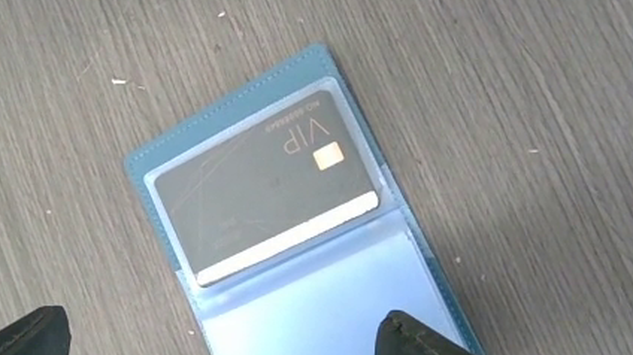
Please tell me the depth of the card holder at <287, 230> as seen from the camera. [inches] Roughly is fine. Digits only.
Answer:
11
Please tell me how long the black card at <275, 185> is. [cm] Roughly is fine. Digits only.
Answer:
9
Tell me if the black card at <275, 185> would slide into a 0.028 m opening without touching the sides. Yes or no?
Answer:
no
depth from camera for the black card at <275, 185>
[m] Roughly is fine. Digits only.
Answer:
0.27
